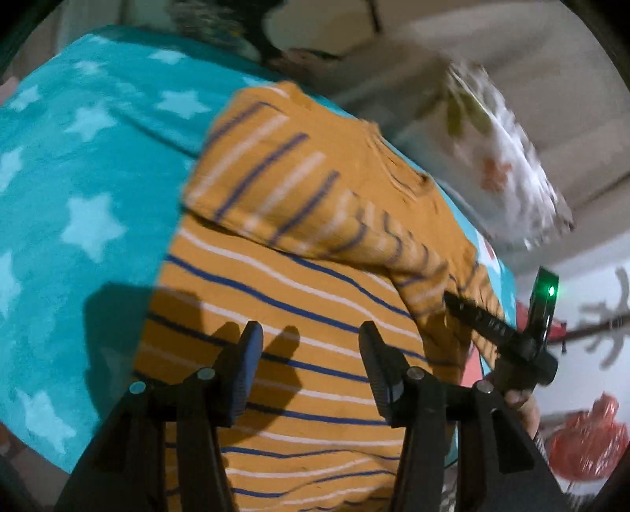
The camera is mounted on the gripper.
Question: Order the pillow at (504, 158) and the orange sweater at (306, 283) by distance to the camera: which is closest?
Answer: The orange sweater is nearer the lens.

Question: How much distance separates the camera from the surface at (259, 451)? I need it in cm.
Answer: Looks like 13.2 cm.

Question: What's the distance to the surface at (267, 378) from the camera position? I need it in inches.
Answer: Around 6.0 in.

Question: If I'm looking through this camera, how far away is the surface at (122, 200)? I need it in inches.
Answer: Approximately 5.3 in.

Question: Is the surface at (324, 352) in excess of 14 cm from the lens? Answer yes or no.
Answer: yes

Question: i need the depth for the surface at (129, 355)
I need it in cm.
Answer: The surface at (129, 355) sits about 11.3 cm away.

